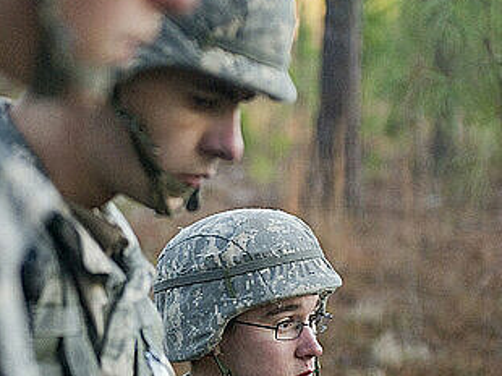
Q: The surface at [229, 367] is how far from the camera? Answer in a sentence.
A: The depth at the surface at [229, 367] is 8.1 ft.
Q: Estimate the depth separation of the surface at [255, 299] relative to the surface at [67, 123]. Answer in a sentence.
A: The depth of the surface at [255, 299] exceeds that of the surface at [67, 123] by 1.6 ft.
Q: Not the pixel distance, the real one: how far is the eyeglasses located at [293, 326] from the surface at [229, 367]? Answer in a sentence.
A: The real-world distance between the eyeglasses located at [293, 326] and the surface at [229, 367] is approximately 0.4 ft.
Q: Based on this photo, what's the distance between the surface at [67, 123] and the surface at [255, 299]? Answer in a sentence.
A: The 3D distance between the surface at [67, 123] and the surface at [255, 299] comes to 1.9 ft.
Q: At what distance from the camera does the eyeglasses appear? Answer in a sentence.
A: In this image, the depth of the eyeglasses is roughly 8.2 ft.
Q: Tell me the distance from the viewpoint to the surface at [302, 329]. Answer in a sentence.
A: The depth at the surface at [302, 329] is 8.2 ft.
